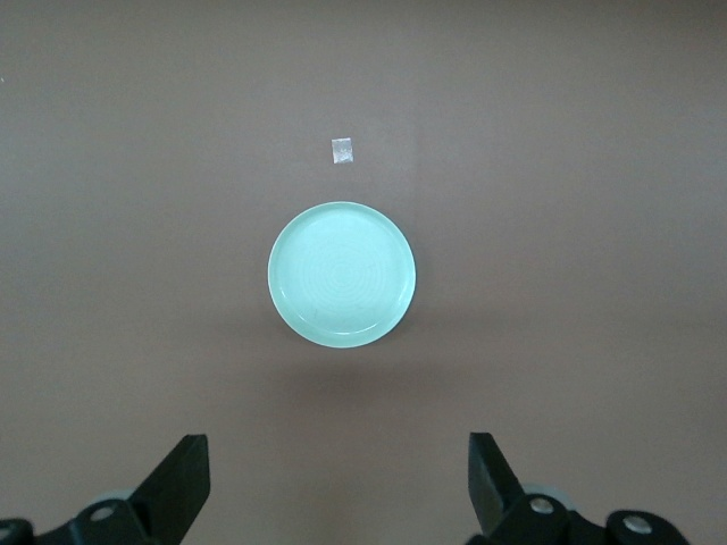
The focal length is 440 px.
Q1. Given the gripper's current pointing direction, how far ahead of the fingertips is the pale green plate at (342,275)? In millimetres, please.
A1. 406

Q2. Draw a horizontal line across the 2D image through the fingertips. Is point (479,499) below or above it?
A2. Below

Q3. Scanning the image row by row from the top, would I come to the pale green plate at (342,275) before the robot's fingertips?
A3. Yes

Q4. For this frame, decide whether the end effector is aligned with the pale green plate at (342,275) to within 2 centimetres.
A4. No

